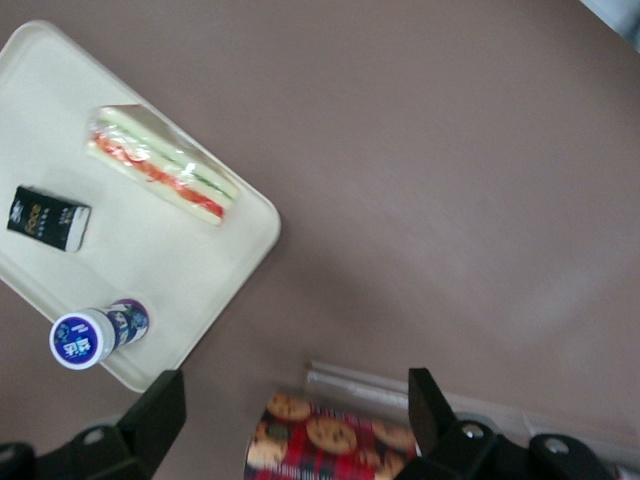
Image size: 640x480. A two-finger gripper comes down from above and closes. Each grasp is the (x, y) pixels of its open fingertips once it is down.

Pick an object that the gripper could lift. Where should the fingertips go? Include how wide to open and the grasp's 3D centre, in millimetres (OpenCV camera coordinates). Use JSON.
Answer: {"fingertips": [[84, 298], [112, 367]], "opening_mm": 75, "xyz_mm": [-227, 93, 385]}

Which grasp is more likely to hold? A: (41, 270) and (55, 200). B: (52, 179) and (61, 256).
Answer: B

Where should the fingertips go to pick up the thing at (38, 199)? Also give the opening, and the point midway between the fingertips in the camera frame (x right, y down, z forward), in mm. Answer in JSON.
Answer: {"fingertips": [[47, 248], [66, 187]], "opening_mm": 74, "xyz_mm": [-306, -26, 436]}

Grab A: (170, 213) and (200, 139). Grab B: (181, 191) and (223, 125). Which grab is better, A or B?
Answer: A

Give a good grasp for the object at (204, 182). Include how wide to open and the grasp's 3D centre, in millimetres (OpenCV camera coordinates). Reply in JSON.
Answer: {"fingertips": [[152, 200], [190, 134]], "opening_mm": 84, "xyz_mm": [-167, -80, 419]}

